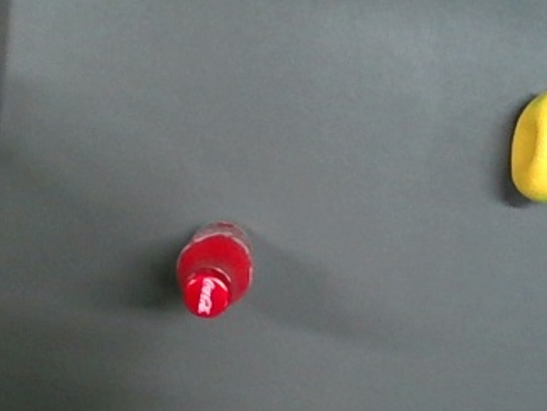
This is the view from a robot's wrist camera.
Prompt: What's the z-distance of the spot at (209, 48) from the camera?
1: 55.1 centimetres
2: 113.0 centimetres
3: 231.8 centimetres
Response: 1

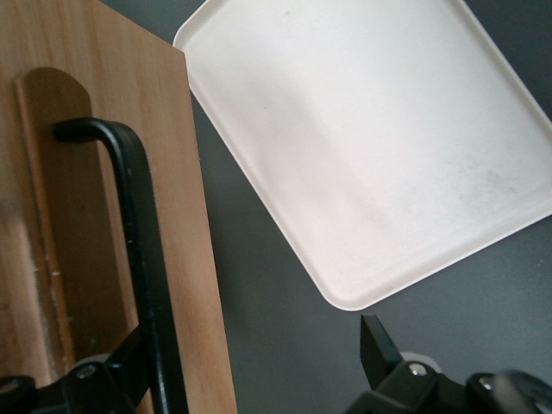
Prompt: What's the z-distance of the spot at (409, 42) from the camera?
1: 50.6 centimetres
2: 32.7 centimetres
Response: 2

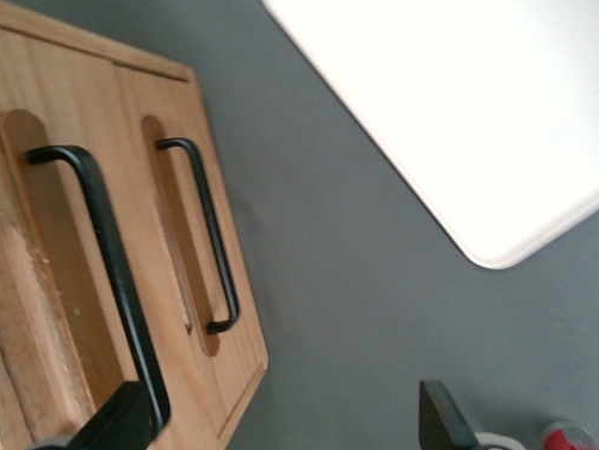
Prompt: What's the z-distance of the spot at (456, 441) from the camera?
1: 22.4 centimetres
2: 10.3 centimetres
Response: 2

